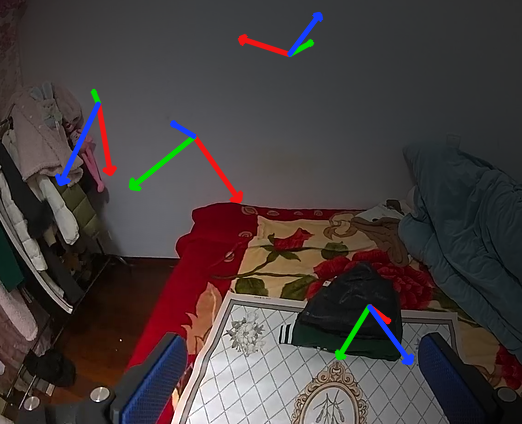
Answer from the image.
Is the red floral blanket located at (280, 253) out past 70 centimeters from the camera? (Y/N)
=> Y
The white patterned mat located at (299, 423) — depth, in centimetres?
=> 51.8 centimeters
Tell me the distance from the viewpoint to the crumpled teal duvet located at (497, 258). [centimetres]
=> 61.9 centimeters
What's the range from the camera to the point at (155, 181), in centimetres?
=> 142.9 centimeters
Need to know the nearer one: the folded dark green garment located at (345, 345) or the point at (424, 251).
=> the folded dark green garment located at (345, 345)
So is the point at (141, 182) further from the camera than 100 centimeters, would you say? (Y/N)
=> Y
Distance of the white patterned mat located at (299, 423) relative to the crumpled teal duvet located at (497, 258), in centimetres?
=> 73.6 centimeters
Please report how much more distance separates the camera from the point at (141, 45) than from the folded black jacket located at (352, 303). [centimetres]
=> 30.6 centimeters
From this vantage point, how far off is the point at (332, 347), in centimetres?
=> 67.0 centimeters
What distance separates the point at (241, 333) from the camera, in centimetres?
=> 77.2 centimeters
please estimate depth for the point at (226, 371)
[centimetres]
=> 66.6 centimeters
